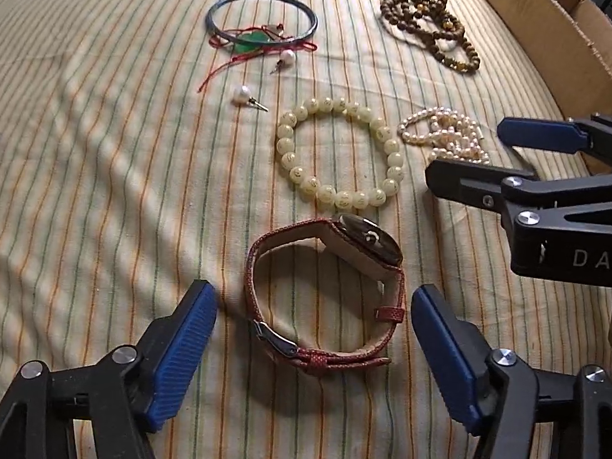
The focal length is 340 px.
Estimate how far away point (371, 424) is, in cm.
10.7
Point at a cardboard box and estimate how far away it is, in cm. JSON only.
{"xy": [591, 70], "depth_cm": 17.0}
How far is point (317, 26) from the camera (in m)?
0.20
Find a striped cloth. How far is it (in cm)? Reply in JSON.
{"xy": [54, 180], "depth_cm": 12.6}
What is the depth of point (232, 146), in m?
0.15
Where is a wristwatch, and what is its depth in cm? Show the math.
Pixel: (354, 238)
Opposite edges: (246, 298), (404, 287)
Apparent span = sqrt((404 - 246)^2 + (298 - 287)^2) = 158 px
Actual span: about 5.5 cm
Distance from the camera = focal length * actual span / apparent span = 340 * 5.5 / 158 = 11.8 cm
